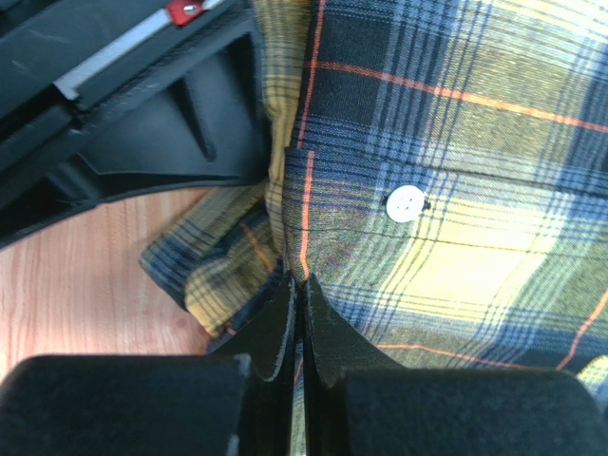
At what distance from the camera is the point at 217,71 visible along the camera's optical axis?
12.6 centimetres

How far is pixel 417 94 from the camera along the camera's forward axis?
147 mm

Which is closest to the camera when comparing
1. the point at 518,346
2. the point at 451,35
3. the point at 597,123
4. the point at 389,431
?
the point at 389,431

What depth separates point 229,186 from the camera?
16.2 centimetres

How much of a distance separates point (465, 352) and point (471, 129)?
0.105 m

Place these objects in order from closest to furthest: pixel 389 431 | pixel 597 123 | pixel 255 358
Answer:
pixel 389 431, pixel 255 358, pixel 597 123

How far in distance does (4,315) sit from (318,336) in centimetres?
16.6

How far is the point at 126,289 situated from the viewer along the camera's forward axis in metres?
0.191

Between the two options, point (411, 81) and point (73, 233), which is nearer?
point (411, 81)

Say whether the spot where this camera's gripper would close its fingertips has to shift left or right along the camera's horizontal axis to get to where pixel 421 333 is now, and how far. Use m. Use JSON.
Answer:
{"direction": "right", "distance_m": 0.054}

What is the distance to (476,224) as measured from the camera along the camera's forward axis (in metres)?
0.165

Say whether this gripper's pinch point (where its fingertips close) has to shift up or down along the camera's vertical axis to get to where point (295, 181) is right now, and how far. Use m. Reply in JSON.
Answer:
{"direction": "up", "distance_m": 0.037}

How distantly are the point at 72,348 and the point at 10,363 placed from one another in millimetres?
27

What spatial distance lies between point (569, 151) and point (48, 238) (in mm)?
221

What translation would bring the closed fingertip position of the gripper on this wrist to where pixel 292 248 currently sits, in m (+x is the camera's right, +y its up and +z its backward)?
(-0.003, 0.012, -0.007)

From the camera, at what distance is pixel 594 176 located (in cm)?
17.0

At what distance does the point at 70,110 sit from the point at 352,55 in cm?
9.3

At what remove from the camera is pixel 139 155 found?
124 millimetres

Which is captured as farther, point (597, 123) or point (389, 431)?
point (597, 123)

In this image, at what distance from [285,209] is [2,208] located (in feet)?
0.282

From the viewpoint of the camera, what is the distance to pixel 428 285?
6.87 inches

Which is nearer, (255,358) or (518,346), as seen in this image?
(255,358)

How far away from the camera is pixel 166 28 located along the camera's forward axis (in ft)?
0.307

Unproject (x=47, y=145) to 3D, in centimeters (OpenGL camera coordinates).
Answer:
(-5.6, 1.8, -8.9)

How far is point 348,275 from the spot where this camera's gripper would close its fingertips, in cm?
2.3

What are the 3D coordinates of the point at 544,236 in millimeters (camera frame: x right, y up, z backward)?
(103, -3, -174)

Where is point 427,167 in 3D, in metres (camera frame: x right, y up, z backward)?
(0.047, 0.023, -0.154)
